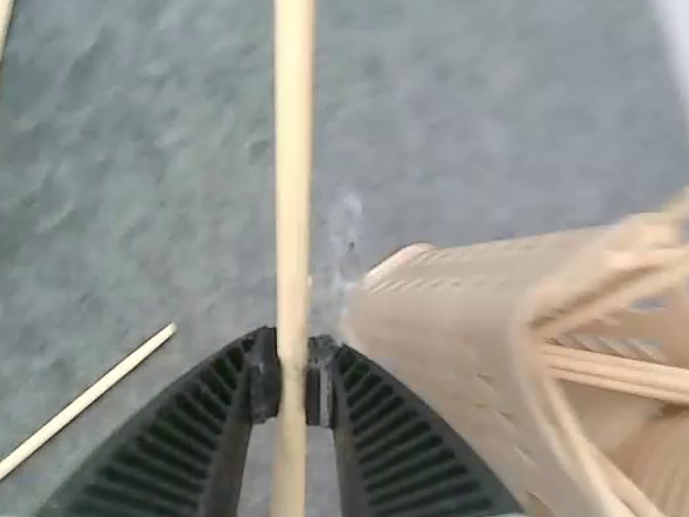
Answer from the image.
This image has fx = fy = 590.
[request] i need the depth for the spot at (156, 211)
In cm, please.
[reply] Roughly 29.3 cm from the viewpoint.
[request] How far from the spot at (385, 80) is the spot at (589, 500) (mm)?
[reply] 243 mm
